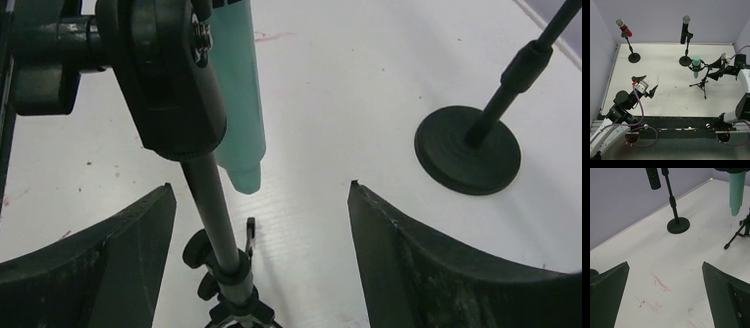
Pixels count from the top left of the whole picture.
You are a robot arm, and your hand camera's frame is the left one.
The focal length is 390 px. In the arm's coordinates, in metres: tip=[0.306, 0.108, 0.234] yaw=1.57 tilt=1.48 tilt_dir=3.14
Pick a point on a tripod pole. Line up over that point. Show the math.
Tripod pole: at (213, 212)
Spot straight below the gripper: (264, 316)
Error right in the image ≈ -0.017 m
Error up in the image ≈ -0.010 m, after correcting for the viewing angle (in raw pixels, the point is above the landing spot)
Image right, in the arm's axes = (cos(yaw), sin(yaw)) = (cos(1.57), sin(1.57)) = (0.001, 1.000)
Image up, in the arm's axes = (-sin(yaw), cos(yaw)) = (-1.000, 0.001)
Move = error right * image right + error up * image up = -0.017 * (0.001, 1.000) + (-0.010) * (-1.000, 0.001) = (0.010, -0.017) m
Goal = tip + move = (0.306, 0.108) + (0.010, -0.017) = (0.316, 0.091) m
Length of the move = sqrt(0.010^2 + (-0.017)^2) = 0.01972 m
Already lined up (within 0.02 m)? 0.01972 < 0.02, so yes
